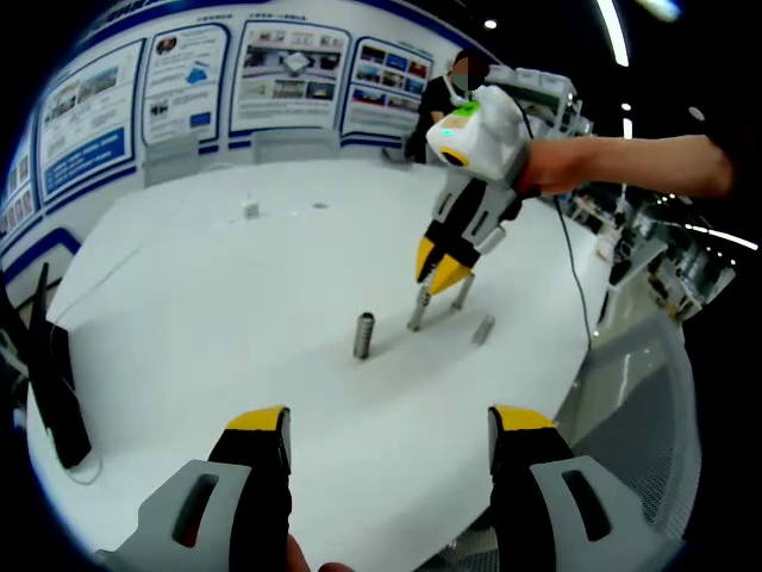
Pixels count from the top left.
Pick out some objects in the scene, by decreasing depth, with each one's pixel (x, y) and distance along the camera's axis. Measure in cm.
1. blue white poster: [388, 82]; 185.2 cm
2. grey mesh chair: [285, 144]; 91.0 cm
3. silver metal cylinder: [483, 330]; 30.9 cm
4. silver metal cylinder: [423, 299]; 27.1 cm
5. silver metal cylinder: [366, 322]; 22.2 cm

